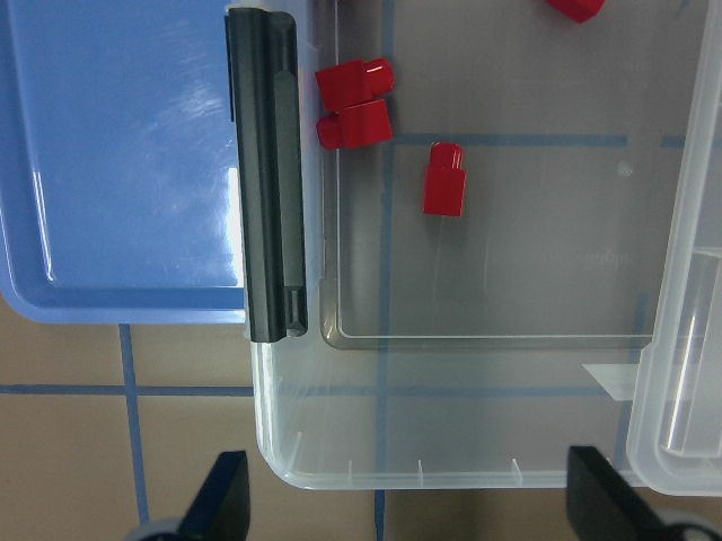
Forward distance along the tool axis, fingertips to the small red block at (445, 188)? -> ~26.9cm
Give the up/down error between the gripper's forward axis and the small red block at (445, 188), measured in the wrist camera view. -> Up: 9.7cm
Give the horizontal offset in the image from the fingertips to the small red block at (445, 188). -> Right: 5.2cm
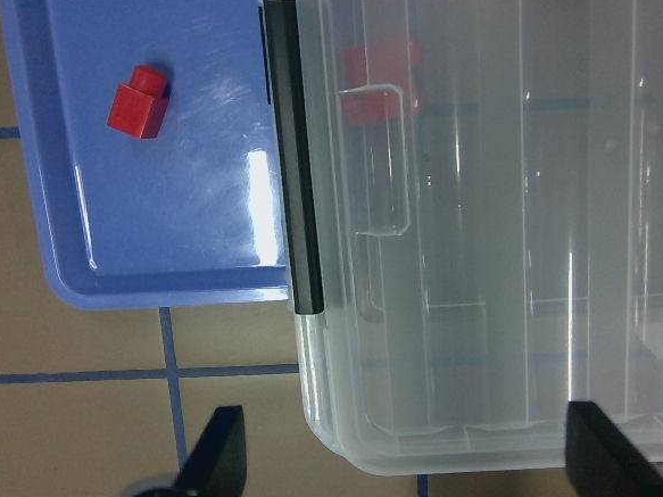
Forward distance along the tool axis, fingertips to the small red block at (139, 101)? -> ~29.2cm
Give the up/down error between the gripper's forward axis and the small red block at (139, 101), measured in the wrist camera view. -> Up: 13.1cm
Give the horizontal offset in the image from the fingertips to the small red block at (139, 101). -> Left: 19.7cm
